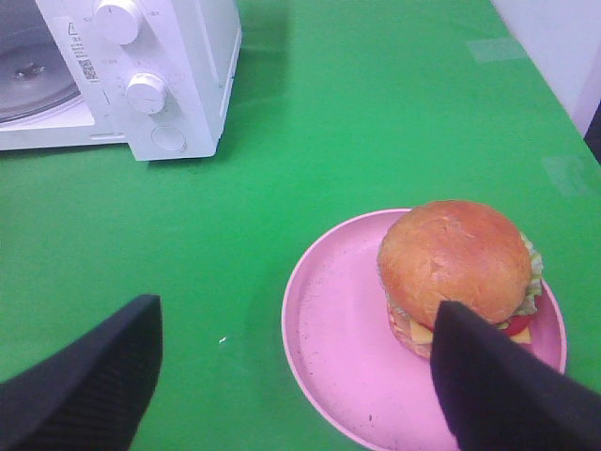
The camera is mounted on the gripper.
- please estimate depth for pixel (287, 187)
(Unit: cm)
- About 50.2 cm
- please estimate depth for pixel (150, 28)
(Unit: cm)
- About 42.1 cm
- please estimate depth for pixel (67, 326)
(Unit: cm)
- About 41.7 cm
